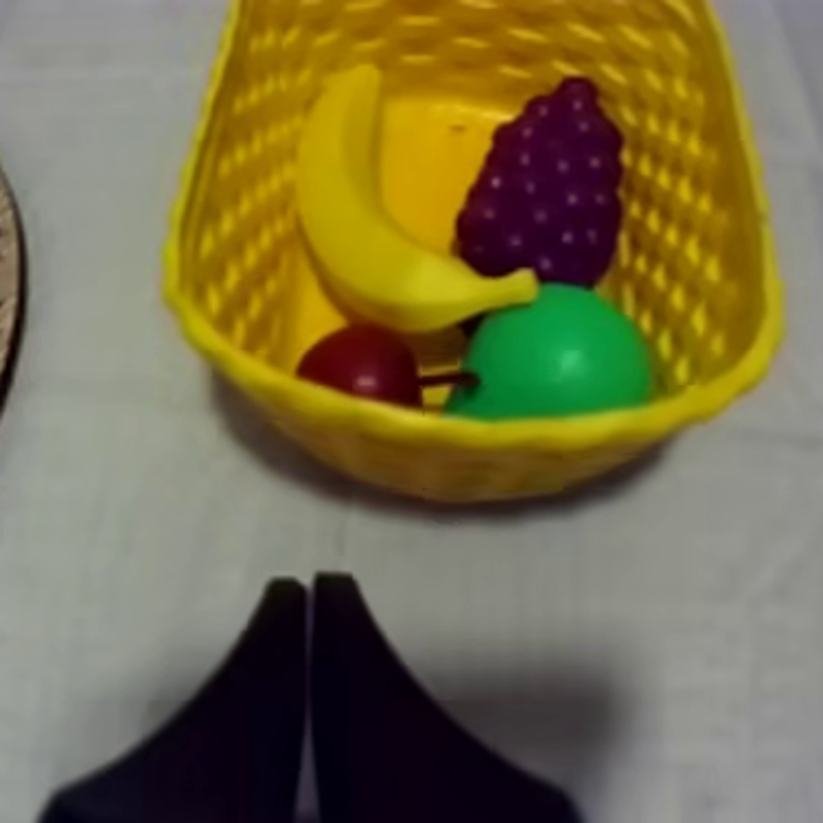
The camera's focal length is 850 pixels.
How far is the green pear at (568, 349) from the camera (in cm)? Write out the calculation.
True size ≈ 6.5 cm
Endpoints: (465, 356), (647, 344)
Size in pixels = √((647 − 465)² + (356 − 344)²) = 182 px
Distance = focal length × true size / size in pixels = 850 × 6.5 / 182 = 30.4 cm
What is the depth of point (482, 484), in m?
0.263
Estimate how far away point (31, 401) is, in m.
0.330
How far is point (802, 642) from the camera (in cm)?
28.9
